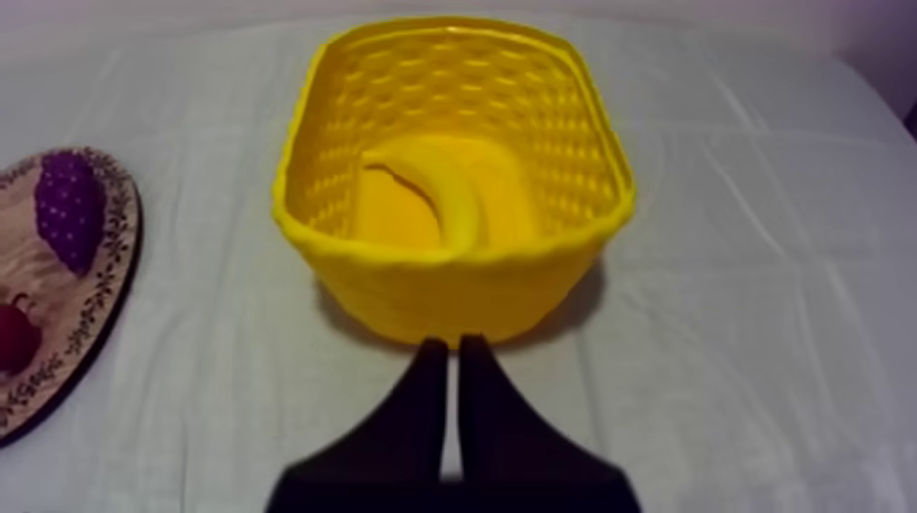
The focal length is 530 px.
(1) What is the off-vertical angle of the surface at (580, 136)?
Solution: 15°.
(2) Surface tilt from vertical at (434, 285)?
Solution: 6°.
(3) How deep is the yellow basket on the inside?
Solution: 10.3cm.
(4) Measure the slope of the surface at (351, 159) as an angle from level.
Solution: 72°.
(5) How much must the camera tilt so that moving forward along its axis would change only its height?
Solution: 37°.
